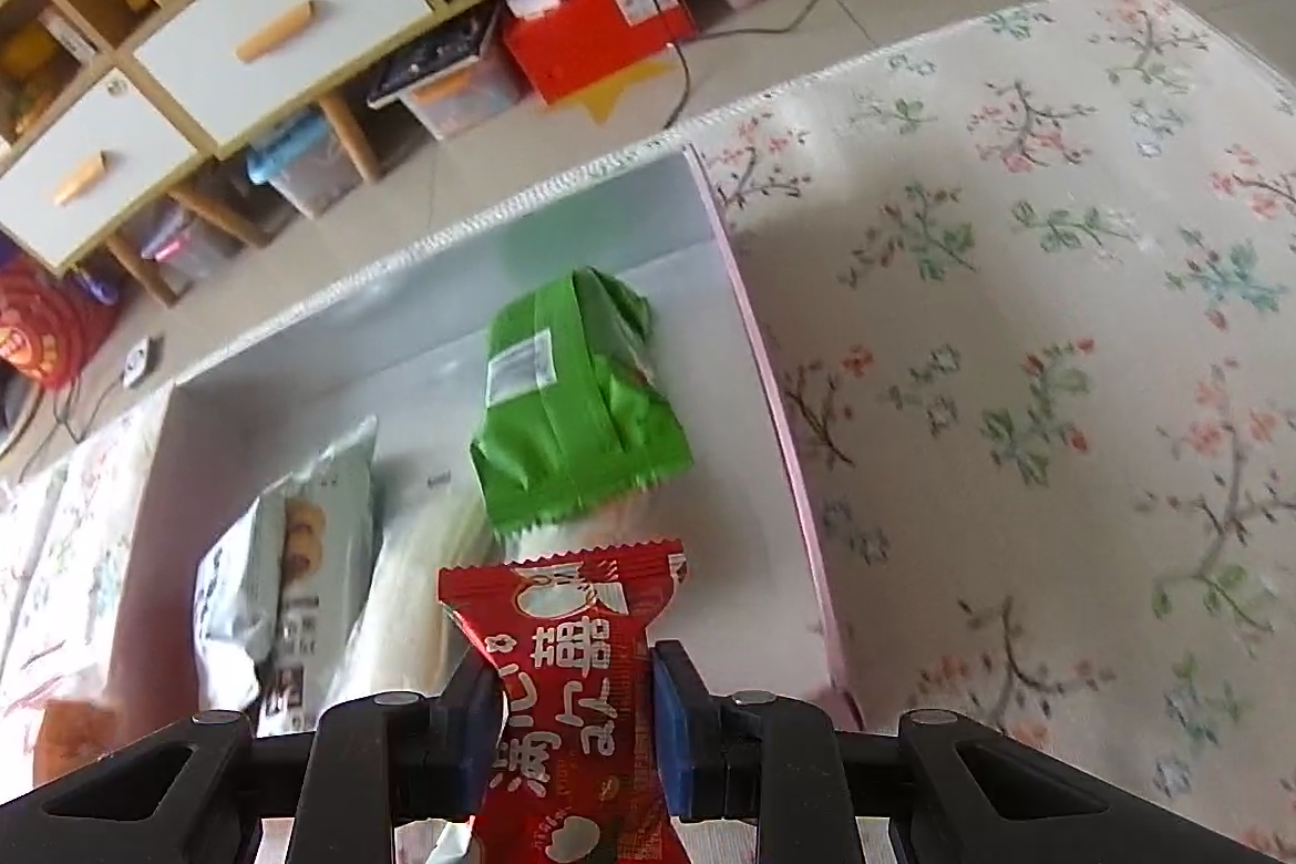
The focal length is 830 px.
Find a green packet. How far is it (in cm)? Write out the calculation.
Location: (577, 409)
Endpoints: (480, 422), (648, 375)
Size in the image = √((648 - 480)² + (422 - 375)²) = 174 px
Physical size ≈ 4.6 cm
Distance = focal length × physical size / size in the image = 830 × 4.6 / 174 = 21.9 cm
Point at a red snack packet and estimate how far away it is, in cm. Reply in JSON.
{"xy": [572, 741], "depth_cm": 11.5}
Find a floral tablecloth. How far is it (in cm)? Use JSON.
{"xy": [1131, 364], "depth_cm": 20.3}
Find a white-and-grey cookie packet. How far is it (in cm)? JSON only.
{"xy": [295, 564], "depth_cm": 26.8}
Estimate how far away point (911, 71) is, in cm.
30.2
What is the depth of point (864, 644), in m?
0.205
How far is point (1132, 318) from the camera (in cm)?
20.9
